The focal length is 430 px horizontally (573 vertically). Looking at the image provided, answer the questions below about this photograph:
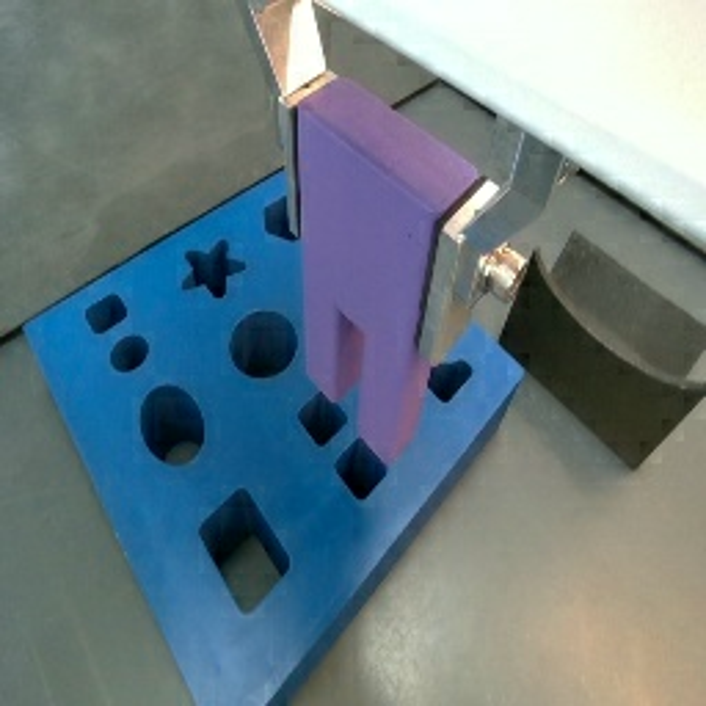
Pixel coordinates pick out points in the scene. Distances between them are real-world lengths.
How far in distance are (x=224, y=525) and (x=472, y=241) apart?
0.184m

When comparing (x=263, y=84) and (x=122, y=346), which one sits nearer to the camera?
(x=122, y=346)

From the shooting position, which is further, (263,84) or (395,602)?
(263,84)

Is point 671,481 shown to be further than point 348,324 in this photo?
Yes

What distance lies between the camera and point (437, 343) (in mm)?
133

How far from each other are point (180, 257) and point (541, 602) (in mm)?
291

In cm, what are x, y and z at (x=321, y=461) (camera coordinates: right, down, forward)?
(-1.3, 4.3, 23.7)

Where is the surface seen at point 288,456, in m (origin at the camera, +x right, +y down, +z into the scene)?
(-0.031, 0.041, 0.238)

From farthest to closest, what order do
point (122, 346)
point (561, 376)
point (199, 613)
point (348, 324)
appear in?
point (561, 376), point (122, 346), point (199, 613), point (348, 324)

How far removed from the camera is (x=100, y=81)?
1.135ft

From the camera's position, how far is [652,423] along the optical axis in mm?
280

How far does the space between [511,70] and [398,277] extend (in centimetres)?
6.3

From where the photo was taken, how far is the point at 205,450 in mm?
236

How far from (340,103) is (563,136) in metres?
0.078

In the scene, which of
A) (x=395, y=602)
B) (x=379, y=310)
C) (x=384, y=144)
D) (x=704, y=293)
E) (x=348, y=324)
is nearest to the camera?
(x=384, y=144)

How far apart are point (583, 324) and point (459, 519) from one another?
13.1 cm

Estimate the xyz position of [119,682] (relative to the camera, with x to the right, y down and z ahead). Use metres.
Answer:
(-0.118, 0.128, 0.224)

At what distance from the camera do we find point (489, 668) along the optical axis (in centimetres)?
24.0

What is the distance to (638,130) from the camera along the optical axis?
0.063 metres

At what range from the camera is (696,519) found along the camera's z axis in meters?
0.290

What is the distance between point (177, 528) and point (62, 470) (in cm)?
11.8

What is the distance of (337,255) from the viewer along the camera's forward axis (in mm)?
147

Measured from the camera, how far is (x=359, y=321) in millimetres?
154
